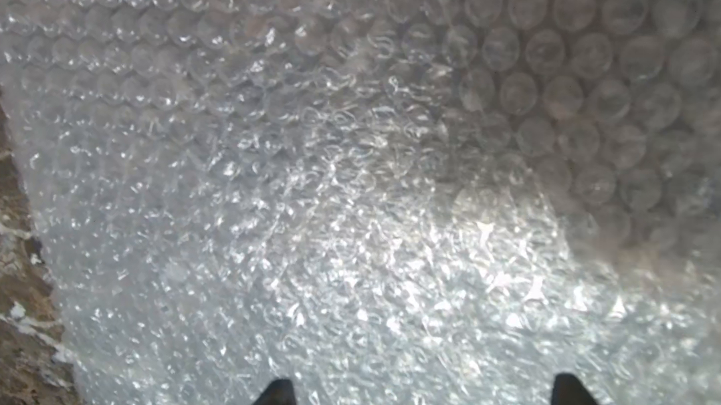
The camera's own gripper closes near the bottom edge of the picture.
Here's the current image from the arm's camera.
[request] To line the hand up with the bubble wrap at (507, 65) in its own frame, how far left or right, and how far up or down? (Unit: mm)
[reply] right by 21 millimetres and up by 53 millimetres
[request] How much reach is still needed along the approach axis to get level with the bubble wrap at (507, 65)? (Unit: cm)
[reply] 4.9 centimetres
